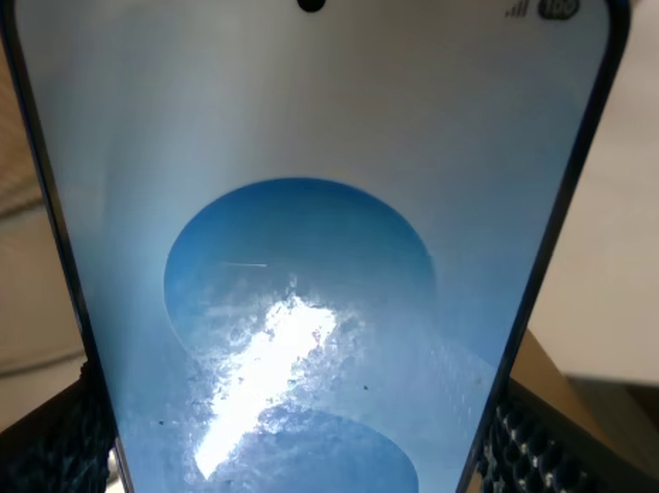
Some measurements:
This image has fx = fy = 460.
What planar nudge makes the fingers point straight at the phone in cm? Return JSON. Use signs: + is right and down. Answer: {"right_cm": 0.3, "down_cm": -5.7}
